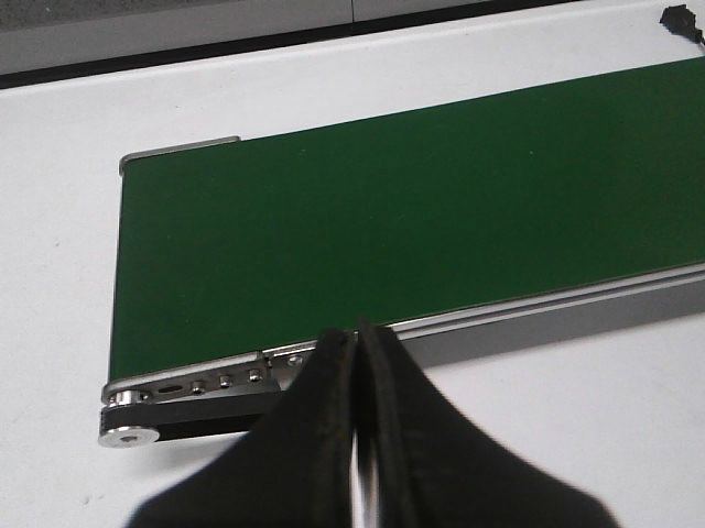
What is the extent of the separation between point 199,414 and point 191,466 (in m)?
0.066

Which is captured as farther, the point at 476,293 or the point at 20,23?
the point at 20,23

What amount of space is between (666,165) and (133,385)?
1.056 feet

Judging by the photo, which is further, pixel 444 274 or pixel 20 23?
pixel 20 23

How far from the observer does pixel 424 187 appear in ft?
1.075

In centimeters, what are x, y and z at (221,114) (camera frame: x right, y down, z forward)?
(-11.5, -11.0, 47.5)

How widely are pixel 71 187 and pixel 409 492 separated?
44.7 centimetres

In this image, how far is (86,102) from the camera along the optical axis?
494 mm

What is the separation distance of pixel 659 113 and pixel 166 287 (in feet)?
1.053

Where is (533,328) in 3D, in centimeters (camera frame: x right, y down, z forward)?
(11.5, 5.7, 34.6)

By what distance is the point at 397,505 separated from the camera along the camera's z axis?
2.50 inches

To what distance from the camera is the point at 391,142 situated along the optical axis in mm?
350

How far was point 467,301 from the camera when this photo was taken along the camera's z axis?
11.15 inches

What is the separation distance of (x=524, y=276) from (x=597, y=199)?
0.070m

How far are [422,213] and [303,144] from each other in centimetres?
9.5

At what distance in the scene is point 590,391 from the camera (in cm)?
32.2

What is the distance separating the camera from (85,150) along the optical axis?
1.510ft

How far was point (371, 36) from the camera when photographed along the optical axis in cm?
52.4

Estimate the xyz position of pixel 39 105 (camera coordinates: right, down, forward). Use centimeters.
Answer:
(-28.6, -12.3, 49.6)

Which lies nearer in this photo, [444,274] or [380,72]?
[444,274]

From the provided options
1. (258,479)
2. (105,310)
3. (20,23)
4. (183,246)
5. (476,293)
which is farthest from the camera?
(20,23)

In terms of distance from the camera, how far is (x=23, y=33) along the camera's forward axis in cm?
47.5

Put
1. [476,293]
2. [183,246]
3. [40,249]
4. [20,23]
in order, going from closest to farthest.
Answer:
1. [476,293]
2. [183,246]
3. [40,249]
4. [20,23]
